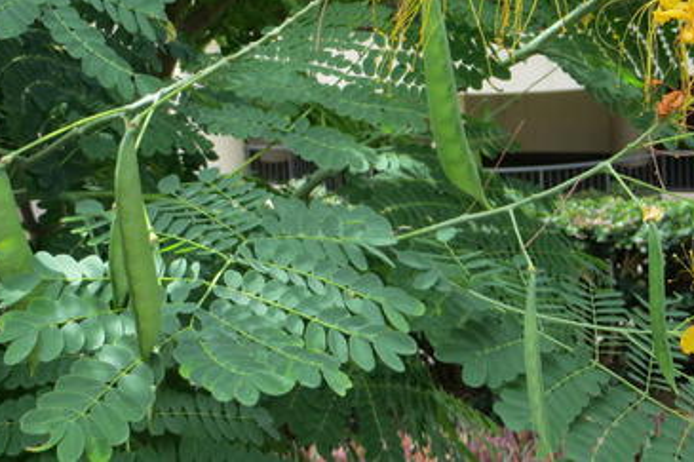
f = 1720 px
**Before I do anything, I need to know how wide the thin branch at [533, 196] is. Use a full sentence.**
Side to side, the width of the thin branch at [533, 196] is about 0.3 cm.

**Any idea how far the plant stem at [189, 78] is from the thin branch at [533, 196]? Use a full sentence.**
Measured point to point, the plant stem at [189, 78] and the thin branch at [533, 196] are 16.7 cm apart.

